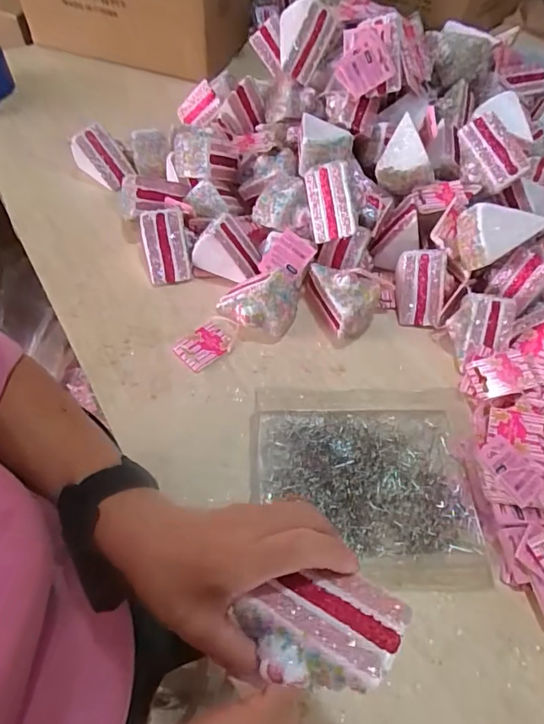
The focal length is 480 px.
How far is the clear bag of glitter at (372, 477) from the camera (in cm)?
46.7
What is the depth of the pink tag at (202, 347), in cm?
55.3
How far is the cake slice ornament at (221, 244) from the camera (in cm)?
61.1
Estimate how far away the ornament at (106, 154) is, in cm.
71.0
